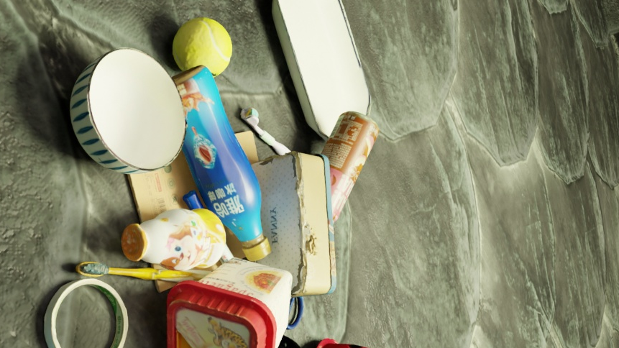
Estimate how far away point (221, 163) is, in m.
0.684
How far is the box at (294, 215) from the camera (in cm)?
77.9
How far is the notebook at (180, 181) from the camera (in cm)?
75.2
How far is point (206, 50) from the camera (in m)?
0.695
